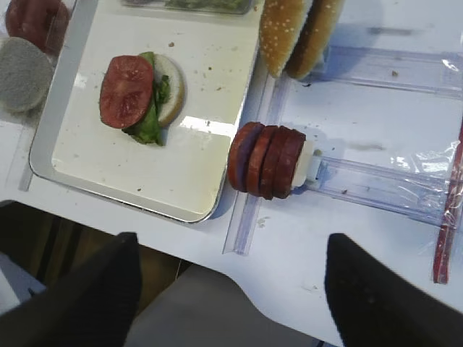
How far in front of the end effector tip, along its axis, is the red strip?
13.7 cm
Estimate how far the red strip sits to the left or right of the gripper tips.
16.7 cm right
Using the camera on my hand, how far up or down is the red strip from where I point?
10.8 cm down
